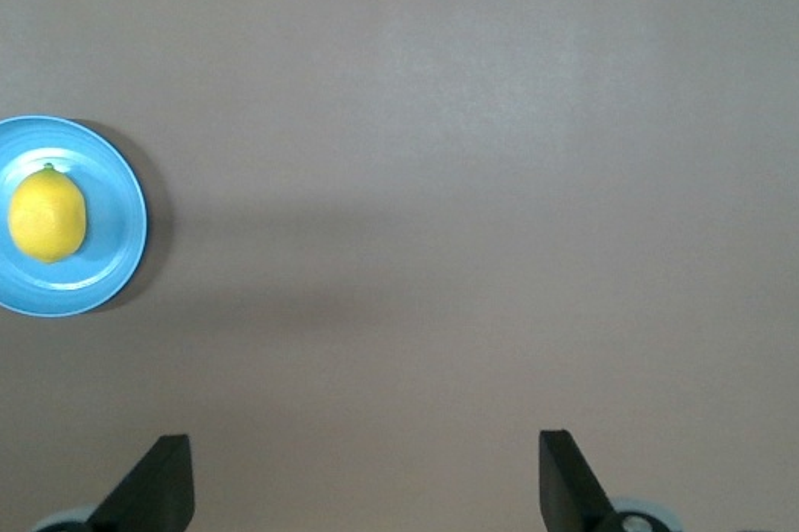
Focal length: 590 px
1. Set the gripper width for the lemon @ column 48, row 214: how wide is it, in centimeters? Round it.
7cm.
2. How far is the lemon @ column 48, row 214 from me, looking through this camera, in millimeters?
532mm.
